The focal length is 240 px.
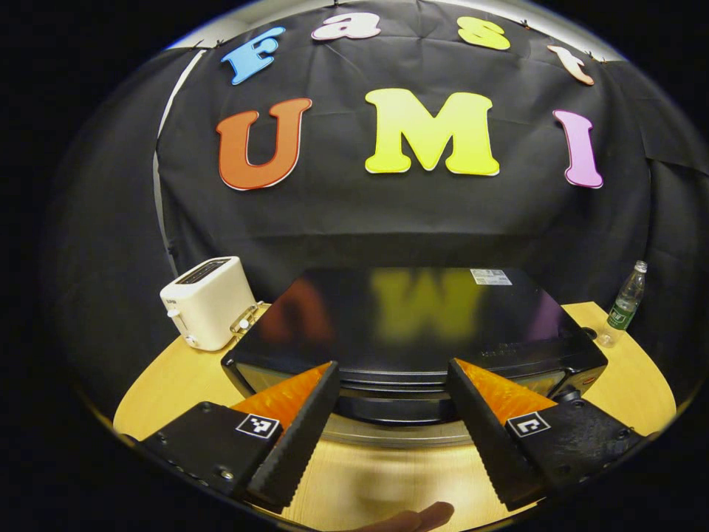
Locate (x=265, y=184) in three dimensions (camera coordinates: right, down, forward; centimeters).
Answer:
(-24.6, -24.4, 56.7)

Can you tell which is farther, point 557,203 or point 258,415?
point 557,203

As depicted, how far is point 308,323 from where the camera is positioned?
0.640ft

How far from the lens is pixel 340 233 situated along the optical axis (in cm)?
57.6

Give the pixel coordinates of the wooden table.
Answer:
(170, 384)

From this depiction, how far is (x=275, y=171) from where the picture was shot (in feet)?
1.81

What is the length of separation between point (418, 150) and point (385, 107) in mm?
159

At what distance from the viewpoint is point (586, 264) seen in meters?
0.46

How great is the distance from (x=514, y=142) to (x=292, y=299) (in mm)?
626

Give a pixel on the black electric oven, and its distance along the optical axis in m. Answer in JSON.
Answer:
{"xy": [413, 317], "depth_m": 0.187}

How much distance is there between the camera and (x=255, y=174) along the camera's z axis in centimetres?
56.2

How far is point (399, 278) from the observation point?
0.26 metres

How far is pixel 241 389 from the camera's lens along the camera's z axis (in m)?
0.16

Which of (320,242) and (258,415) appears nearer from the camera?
(258,415)

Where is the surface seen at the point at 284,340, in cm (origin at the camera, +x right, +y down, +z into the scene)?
(-5.7, 6.6, 17.3)

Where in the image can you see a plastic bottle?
[625, 304]

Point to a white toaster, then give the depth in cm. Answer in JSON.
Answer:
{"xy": [207, 304], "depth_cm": 38.2}

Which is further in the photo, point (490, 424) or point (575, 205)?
point (575, 205)

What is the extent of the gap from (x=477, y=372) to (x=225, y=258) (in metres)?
0.56

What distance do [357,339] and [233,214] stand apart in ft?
2.01

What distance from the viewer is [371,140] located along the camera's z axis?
19.41 inches
